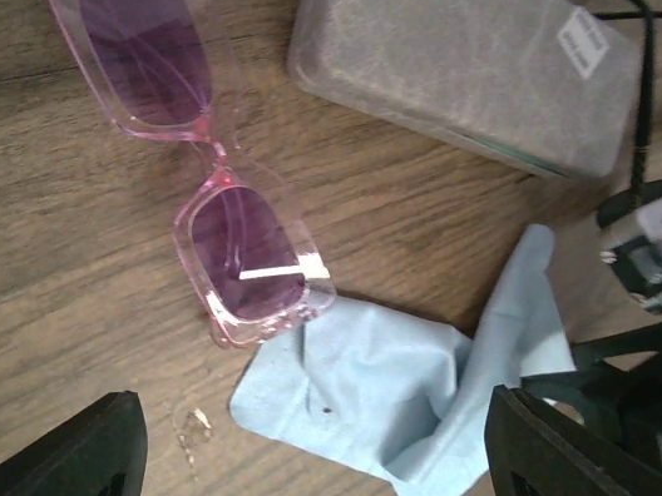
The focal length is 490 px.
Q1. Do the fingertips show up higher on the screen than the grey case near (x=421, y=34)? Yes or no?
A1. No.

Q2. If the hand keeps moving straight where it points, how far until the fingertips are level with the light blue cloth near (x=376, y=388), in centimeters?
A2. About 11.1 cm, forward only.

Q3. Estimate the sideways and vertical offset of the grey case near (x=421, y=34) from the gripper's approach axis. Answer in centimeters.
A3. It's 3.9 cm right and 6.5 cm up in the gripper's frame.

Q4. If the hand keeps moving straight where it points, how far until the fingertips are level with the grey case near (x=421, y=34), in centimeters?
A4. About 12.1 cm, forward only.

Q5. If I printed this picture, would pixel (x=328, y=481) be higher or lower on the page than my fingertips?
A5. In the picture, pixel (x=328, y=481) appears lower than the fingertips.

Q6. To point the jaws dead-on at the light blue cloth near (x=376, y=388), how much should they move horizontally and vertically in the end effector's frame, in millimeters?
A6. Go 29 mm right and 91 mm down.

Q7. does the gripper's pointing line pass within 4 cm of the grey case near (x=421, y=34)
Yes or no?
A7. No.

